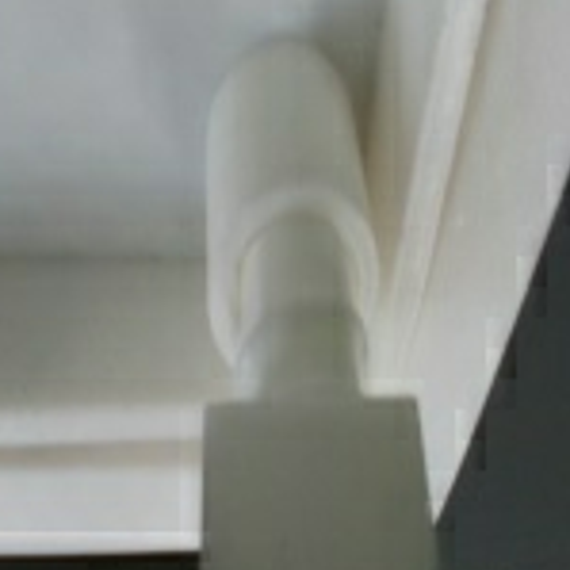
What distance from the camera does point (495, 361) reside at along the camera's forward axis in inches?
5.25

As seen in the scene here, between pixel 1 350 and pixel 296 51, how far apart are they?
70mm

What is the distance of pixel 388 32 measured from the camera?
4.86 inches

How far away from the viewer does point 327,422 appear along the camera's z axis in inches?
3.08

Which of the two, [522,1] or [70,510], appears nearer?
[522,1]

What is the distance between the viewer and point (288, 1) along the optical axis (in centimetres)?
12.0

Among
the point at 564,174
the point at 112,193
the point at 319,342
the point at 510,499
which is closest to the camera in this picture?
the point at 319,342

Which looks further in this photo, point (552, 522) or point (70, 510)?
point (552, 522)

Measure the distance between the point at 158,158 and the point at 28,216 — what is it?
0.030 m

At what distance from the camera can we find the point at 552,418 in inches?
7.55

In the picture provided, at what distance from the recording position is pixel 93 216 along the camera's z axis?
5.36 inches

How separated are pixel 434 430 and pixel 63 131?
0.091m

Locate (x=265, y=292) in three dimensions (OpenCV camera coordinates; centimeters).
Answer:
(-0.3, 0.1, 8.8)

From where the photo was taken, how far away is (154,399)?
0.414 feet

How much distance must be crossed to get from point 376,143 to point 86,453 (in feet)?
0.239

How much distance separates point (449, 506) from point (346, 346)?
13.6cm

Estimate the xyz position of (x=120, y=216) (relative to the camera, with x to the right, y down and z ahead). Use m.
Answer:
(-0.037, -0.009, 0.137)

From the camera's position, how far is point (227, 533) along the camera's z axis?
0.075m

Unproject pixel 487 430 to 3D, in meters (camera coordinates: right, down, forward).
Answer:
(0.064, 0.026, 0.190)

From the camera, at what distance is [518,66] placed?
0.102 meters

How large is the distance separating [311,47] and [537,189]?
46mm

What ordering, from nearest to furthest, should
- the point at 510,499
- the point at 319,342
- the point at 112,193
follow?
the point at 319,342
the point at 112,193
the point at 510,499

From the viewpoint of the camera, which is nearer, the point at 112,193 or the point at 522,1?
the point at 522,1
